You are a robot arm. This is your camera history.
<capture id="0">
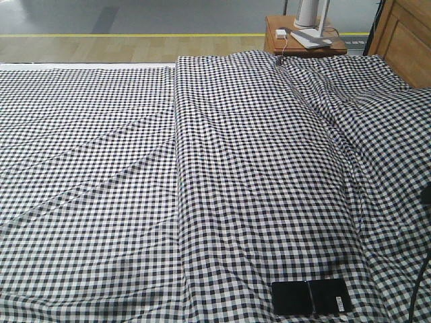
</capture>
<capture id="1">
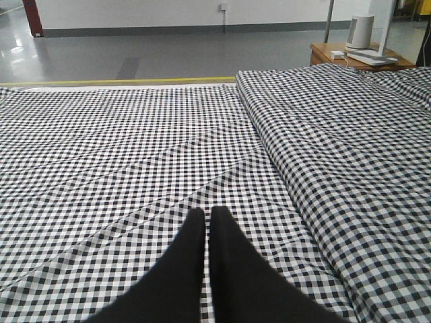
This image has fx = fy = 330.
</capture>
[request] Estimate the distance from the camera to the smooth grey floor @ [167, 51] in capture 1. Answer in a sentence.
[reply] Relative to the camera, the smooth grey floor @ [167, 51] in capture 1 sits at a depth of 3880 mm.
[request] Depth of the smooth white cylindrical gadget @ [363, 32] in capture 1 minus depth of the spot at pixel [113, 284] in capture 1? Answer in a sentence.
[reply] Relative to the spot at pixel [113, 284] in capture 1, the smooth white cylindrical gadget @ [363, 32] in capture 1 is further back by 1216 mm.
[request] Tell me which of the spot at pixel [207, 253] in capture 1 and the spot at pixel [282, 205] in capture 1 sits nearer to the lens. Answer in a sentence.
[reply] Of the spot at pixel [207, 253] in capture 1 and the spot at pixel [282, 205] in capture 1, the shallower in depth is the spot at pixel [207, 253] in capture 1.
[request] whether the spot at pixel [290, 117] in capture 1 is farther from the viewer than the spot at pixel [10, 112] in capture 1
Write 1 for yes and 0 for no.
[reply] 0
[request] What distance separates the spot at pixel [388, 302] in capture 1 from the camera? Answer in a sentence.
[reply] The picture puts the spot at pixel [388, 302] in capture 1 at a depth of 484 mm.
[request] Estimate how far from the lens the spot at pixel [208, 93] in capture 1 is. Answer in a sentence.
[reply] Relative to the camera, the spot at pixel [208, 93] in capture 1 sits at a depth of 1396 mm.
